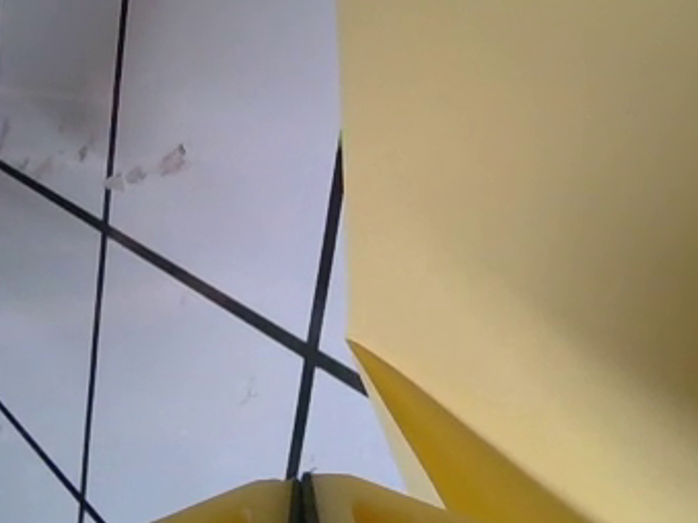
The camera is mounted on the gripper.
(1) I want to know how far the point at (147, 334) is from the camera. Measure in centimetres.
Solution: about 24.1 centimeters
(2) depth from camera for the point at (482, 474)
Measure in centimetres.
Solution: about 14.3 centimeters
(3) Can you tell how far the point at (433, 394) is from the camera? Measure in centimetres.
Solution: about 15.4 centimeters
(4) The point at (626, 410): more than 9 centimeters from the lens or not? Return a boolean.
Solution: true
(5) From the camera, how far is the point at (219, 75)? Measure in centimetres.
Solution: about 20.3 centimeters
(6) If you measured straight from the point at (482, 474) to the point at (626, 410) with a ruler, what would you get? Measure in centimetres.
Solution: about 3.2 centimeters
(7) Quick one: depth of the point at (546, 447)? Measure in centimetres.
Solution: about 13.2 centimeters
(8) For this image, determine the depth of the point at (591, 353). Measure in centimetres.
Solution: about 12.4 centimeters
